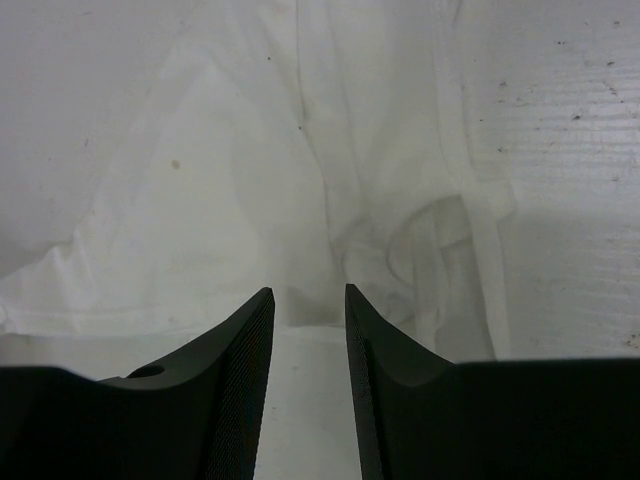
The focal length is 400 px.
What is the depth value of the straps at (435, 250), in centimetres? Depth: 15.8 cm.
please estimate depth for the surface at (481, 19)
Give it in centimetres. Depth: 14.2 cm.
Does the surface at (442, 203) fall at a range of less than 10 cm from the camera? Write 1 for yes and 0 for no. 0
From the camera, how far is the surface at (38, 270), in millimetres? Close to 323 mm.
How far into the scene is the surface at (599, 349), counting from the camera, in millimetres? Roughly 132 mm.
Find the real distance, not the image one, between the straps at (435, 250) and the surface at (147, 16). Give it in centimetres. About 21.9 cm apart.
